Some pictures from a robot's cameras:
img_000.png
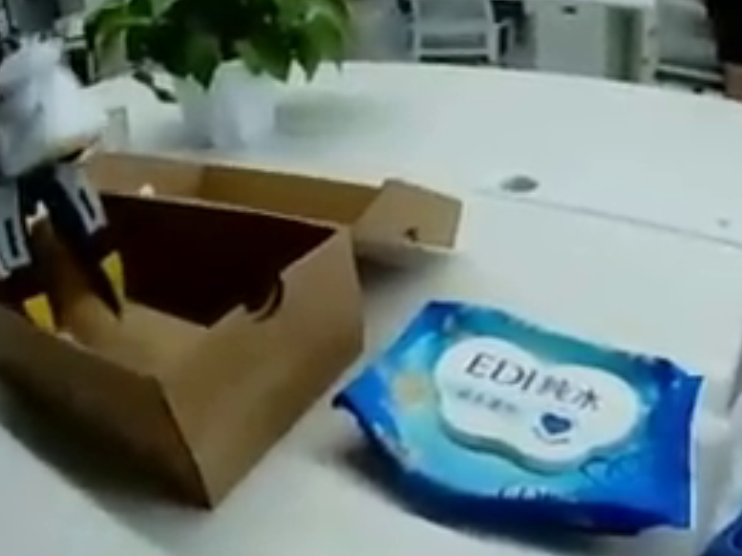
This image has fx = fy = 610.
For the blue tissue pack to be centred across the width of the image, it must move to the left.
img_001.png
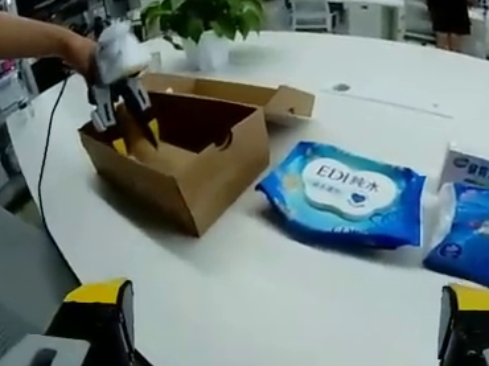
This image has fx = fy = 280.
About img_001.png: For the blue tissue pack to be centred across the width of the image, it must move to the left.
